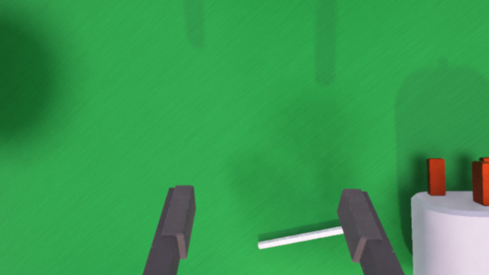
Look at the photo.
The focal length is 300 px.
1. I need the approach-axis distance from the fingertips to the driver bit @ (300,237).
1.9 centimetres
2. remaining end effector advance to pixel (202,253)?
2.3 centimetres
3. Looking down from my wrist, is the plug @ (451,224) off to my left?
No
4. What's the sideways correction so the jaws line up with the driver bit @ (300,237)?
Right: 2.1 centimetres
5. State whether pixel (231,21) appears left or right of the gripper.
Left
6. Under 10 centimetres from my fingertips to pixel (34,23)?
No
